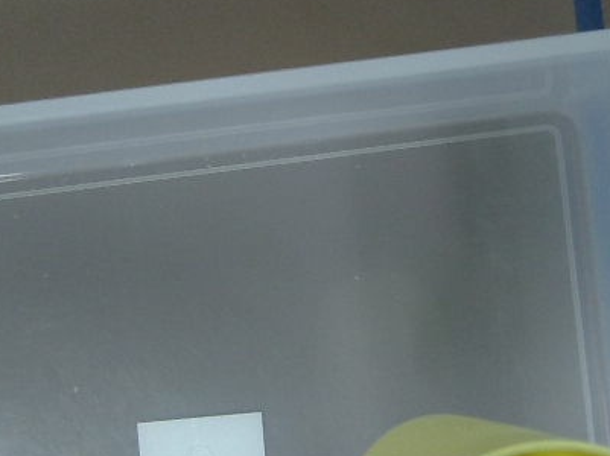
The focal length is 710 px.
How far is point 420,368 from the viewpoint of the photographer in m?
0.261

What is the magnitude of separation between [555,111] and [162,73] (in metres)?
0.143

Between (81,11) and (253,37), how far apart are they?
0.062 m

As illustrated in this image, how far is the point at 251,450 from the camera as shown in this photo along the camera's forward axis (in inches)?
10.22

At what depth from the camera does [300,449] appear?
0.856 ft

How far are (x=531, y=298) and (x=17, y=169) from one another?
0.628ft

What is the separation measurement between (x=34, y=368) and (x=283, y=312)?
9.2 centimetres

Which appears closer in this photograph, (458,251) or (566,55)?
(566,55)

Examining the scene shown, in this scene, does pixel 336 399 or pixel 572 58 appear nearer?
pixel 572 58

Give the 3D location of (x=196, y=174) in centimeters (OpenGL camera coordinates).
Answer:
(-3.9, 1.9, -25.4)

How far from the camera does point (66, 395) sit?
257 mm

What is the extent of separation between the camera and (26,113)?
5.96 inches

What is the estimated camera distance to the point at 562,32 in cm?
25.6

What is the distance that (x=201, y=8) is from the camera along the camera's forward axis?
0.252 metres

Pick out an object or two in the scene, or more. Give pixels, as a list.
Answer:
- box (277, 102)

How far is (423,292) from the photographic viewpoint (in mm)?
259

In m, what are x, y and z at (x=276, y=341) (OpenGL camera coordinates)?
(-0.011, -0.041, -0.258)
